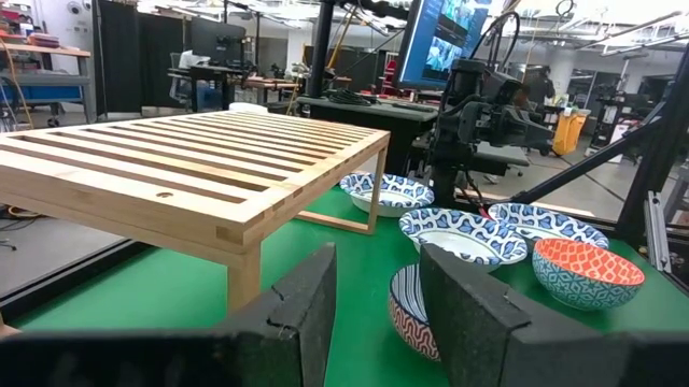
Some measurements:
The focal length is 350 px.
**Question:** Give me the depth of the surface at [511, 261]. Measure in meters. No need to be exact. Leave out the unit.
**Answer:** 0.44

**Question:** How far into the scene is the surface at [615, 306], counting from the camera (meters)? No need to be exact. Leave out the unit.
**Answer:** 0.40

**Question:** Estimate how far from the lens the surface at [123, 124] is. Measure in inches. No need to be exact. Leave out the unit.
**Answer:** 14

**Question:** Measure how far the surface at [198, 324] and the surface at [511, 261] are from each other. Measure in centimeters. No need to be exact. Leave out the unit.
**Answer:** 37

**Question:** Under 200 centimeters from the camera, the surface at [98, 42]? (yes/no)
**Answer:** No.

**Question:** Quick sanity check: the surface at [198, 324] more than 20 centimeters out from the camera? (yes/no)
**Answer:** Yes.

